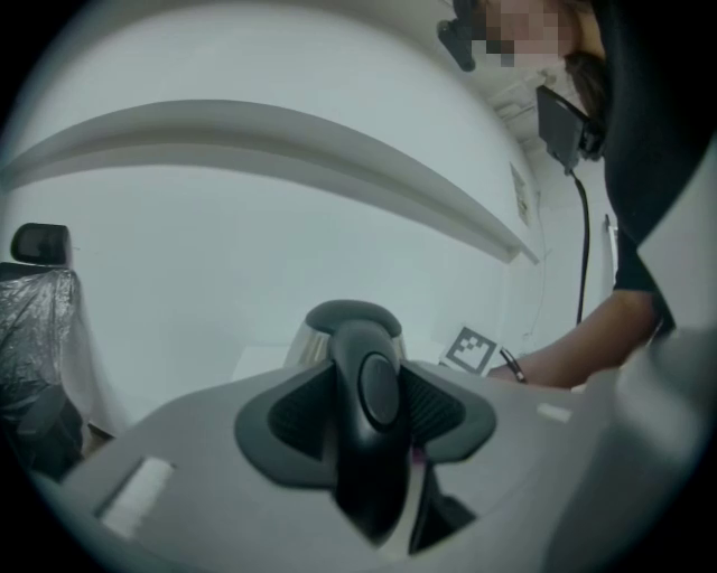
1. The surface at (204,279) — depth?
39.2 centimetres
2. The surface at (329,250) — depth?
53.3 centimetres
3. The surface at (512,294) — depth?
104.0 centimetres
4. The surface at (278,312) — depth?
49.1 centimetres
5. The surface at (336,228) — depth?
53.4 centimetres
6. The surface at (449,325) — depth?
79.7 centimetres
